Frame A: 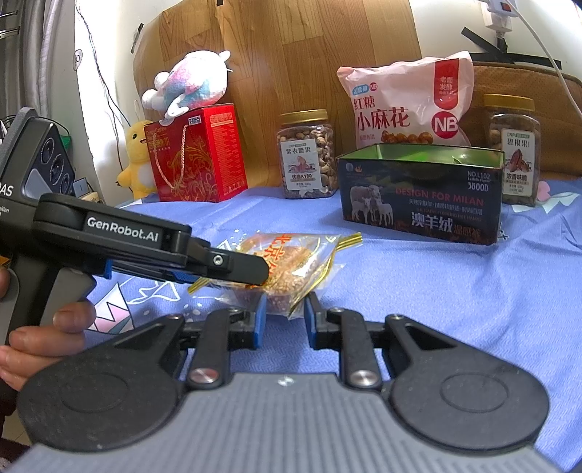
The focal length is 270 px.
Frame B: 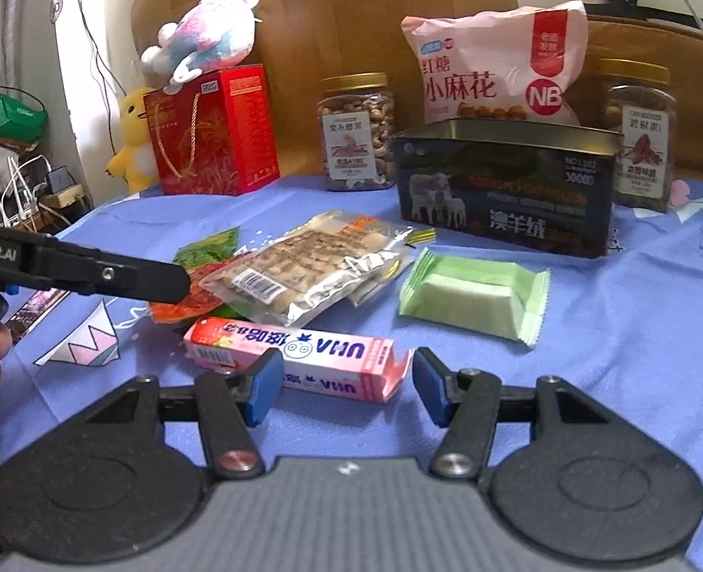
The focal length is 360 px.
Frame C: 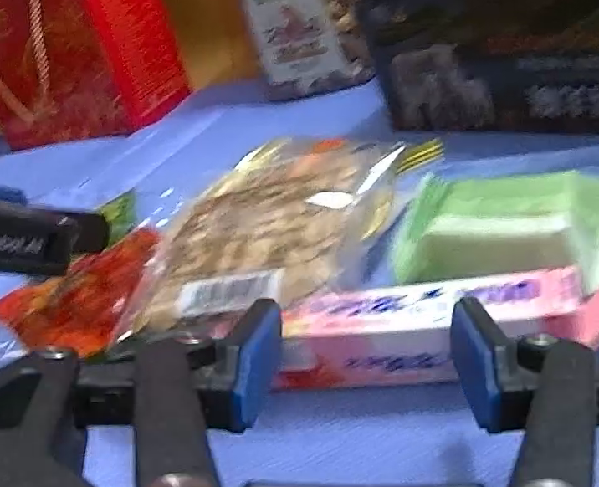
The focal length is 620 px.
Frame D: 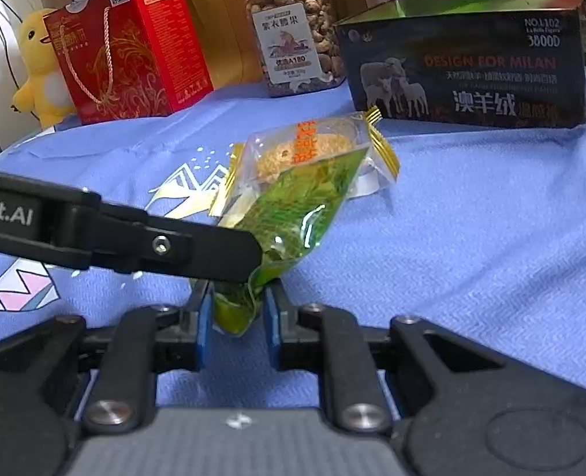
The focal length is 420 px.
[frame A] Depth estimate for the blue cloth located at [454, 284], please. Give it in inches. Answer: Around 7.4 inches
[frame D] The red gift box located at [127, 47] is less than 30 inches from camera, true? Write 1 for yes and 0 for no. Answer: 1
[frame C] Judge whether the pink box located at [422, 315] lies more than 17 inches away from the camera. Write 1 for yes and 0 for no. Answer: 0
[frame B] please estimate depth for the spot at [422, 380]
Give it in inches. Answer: Around 4.8 inches
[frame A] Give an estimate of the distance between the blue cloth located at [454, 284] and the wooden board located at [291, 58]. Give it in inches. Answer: Around 19.5 inches
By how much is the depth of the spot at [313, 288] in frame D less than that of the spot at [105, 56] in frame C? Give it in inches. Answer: 12.7 inches
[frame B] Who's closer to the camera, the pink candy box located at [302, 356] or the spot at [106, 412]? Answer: The spot at [106, 412]
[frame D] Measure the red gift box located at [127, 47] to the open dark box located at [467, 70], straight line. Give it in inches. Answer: Around 16.9 inches
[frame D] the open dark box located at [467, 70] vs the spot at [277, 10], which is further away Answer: The spot at [277, 10]
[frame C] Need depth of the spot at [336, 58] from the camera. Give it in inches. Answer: Around 18.6 inches
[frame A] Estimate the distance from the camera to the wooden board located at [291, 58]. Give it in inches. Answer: Around 18.3 inches
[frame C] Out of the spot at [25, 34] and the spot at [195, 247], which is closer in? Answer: The spot at [195, 247]
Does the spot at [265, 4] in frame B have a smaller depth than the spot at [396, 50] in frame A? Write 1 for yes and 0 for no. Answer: 0
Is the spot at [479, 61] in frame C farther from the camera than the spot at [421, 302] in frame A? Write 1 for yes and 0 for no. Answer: 1
